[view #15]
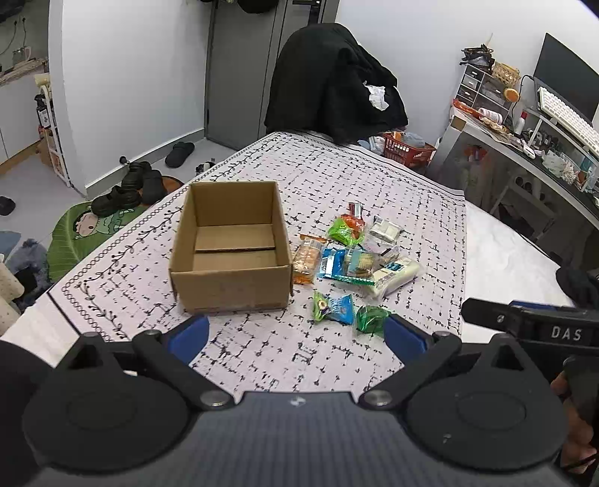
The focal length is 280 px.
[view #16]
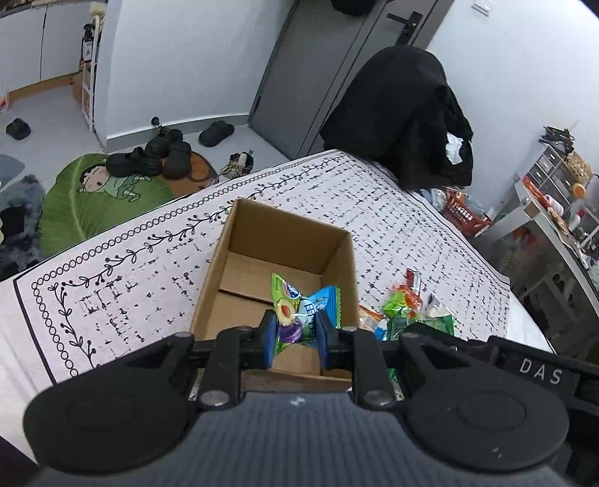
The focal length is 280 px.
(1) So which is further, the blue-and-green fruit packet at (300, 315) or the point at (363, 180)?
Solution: the point at (363, 180)
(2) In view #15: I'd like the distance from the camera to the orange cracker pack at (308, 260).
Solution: 0.435 meters
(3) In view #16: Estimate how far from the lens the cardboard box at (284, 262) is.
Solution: 0.383 meters
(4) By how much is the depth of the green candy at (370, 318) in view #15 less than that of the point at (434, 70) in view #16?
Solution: 0.170 meters
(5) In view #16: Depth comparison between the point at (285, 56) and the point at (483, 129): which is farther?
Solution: the point at (285, 56)
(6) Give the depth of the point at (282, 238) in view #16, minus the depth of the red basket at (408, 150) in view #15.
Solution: -0.387 meters
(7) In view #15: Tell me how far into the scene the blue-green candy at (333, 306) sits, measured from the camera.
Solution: 0.372 meters
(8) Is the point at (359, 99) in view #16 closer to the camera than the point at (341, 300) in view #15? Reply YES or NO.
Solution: NO
